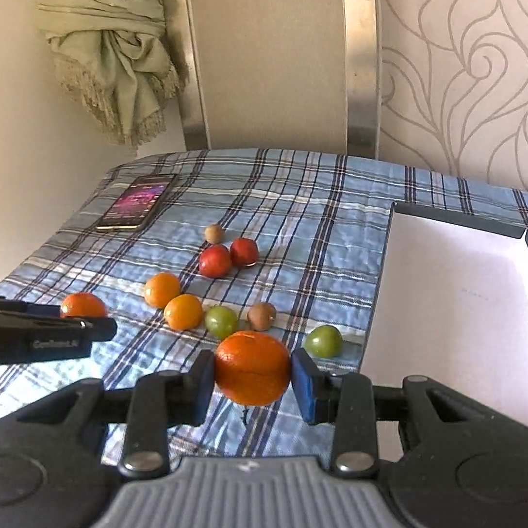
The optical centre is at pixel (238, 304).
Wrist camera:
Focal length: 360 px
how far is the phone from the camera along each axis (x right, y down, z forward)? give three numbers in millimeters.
(-165, -90, 497)
